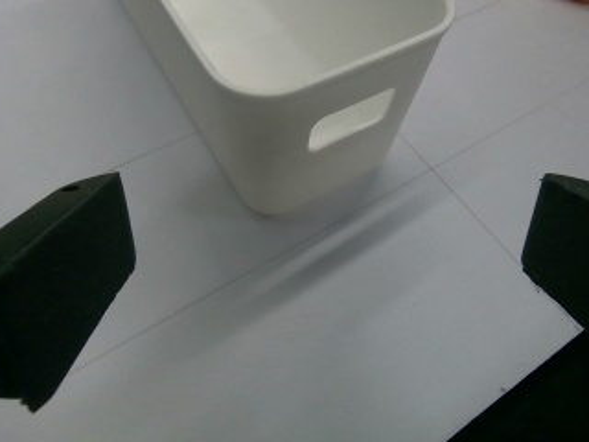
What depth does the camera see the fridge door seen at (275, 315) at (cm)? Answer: I can't spot any fridge door.
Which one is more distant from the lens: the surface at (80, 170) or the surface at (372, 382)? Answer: The surface at (80, 170).
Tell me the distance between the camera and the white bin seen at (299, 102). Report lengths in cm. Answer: Approx. 13.0 centimetres.
